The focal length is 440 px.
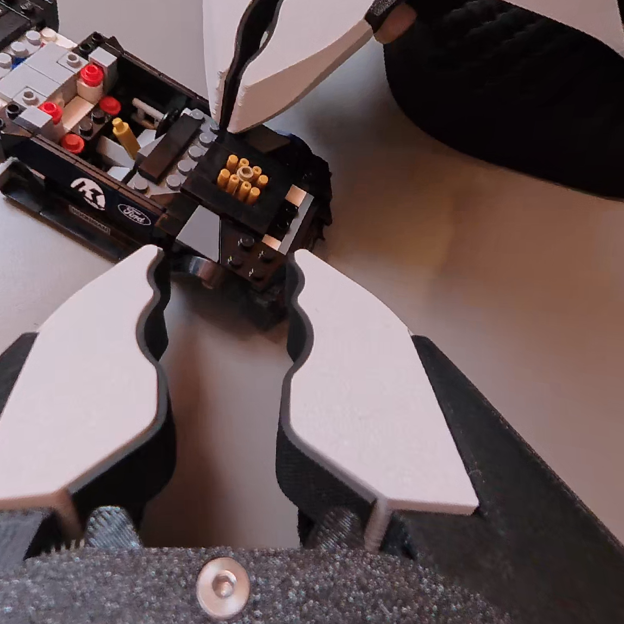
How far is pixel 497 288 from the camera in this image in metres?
0.225

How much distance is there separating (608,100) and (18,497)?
0.352m

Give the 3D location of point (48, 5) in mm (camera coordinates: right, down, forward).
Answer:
(-99, -115, 141)

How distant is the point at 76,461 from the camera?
2.44 inches

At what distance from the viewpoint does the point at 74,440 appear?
0.065m

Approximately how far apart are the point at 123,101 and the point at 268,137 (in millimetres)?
60

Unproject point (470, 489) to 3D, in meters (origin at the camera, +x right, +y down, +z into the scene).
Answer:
(0.022, 0.025, 0.071)

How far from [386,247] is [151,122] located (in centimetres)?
11.6

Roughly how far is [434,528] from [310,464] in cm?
1.8

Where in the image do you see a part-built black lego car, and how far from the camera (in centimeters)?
[26, 80], 13.1 centimeters

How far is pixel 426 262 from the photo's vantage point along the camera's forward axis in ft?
0.698

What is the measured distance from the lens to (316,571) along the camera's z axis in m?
0.054

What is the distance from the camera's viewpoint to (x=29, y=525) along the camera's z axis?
0.176ft

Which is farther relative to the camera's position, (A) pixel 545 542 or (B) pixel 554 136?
(B) pixel 554 136

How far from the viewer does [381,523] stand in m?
0.068

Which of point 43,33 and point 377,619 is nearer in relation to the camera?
point 377,619

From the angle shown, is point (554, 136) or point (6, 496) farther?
point (554, 136)

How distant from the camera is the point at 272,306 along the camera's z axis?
0.148m

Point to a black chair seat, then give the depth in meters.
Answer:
(529, 103), 0.258 meters
